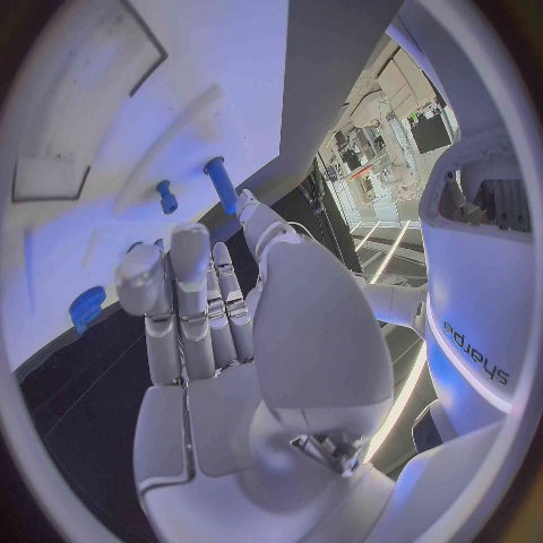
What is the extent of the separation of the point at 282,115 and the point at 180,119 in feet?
0.359

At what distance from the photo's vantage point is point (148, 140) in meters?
0.061

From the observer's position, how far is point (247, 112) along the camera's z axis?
99mm

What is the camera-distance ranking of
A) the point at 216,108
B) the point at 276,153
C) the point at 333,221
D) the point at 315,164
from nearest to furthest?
1. the point at 216,108
2. the point at 276,153
3. the point at 315,164
4. the point at 333,221

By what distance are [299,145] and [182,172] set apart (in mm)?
202

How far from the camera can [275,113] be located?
0.391 feet

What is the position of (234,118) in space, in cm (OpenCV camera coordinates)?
(-2.4, -9.7, 9.6)

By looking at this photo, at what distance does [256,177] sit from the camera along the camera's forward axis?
0.241 m

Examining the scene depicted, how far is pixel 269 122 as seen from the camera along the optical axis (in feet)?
0.421

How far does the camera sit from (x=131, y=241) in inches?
4.96

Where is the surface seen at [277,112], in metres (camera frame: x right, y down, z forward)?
(0.012, -0.125, 0.119)

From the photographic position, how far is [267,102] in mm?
100

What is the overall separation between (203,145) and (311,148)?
259mm

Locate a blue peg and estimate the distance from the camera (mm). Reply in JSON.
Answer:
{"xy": [221, 184], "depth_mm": 122}

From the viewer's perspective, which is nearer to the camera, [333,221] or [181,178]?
[181,178]

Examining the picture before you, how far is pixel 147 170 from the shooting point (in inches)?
3.05

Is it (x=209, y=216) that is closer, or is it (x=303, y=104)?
(x=303, y=104)

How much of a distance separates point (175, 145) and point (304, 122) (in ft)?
0.550
